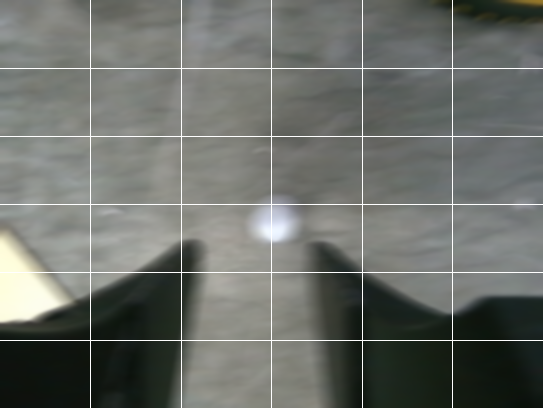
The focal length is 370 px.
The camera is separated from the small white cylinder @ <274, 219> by 181 millimetres.
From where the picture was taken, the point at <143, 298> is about 87 millimetres away.
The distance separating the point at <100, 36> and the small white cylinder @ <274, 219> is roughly 128 millimetres.
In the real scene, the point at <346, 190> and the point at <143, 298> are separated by 131 millimetres, point to point.
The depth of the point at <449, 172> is 185 millimetres.
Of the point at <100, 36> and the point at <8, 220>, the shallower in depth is the point at <100, 36>.
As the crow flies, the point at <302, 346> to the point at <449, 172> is 131 millimetres.
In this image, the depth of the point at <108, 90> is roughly 193 millimetres.
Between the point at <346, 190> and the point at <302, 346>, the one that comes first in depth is the point at <346, 190>.
